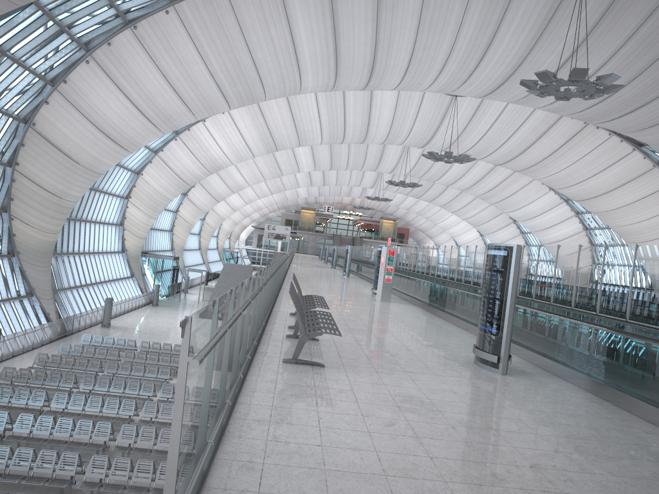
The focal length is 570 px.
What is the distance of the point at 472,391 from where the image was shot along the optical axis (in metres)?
6.84

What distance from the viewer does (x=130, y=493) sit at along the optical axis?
1302 cm

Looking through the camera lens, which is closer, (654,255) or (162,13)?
(654,255)

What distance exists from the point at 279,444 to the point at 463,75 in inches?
1199

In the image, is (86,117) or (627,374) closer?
(627,374)

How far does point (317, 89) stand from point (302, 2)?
834cm

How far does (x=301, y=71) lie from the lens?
30.3 m

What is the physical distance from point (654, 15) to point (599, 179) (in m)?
24.5

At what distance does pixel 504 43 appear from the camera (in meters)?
28.3

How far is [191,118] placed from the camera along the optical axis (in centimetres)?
3225

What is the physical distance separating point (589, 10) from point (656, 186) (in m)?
26.0

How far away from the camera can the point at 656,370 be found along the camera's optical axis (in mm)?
6482

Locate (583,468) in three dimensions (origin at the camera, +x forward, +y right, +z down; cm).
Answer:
(452, 201, 175)

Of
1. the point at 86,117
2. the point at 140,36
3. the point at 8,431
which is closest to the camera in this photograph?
the point at 8,431

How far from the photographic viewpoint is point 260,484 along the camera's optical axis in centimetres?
350

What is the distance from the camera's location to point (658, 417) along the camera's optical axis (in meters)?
6.20

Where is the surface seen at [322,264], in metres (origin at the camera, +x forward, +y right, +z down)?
(55.88, -0.66, 1.73)

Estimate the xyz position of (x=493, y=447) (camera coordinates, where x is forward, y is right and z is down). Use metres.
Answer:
(4.78, 1.38, 1.68)

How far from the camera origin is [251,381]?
6.01m

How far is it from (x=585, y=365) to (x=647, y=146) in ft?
137

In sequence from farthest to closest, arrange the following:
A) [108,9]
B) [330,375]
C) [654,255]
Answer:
[108,9] → [654,255] → [330,375]

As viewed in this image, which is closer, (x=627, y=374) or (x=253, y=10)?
(x=627, y=374)

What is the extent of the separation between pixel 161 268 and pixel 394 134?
24.7m
